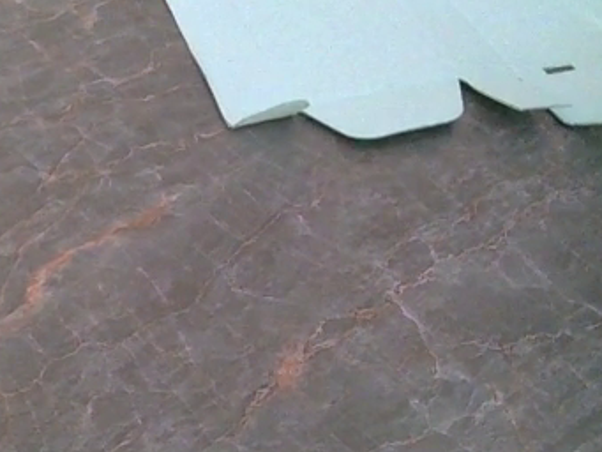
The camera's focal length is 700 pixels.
Prompt: How much is the distance from the spot at (248, 73) to the spot at (474, 242)?
a: 0.092 m b: 0.157 m c: 0.054 m
Response: b

Prompt: In this image, which is closer: the spot at (127, 444) or the spot at (440, 276)?
a: the spot at (127, 444) b: the spot at (440, 276)
Response: a

Prompt: Is the spot at (586, 96) at less than 0.3 m from the camera?
a: No b: Yes
Response: a

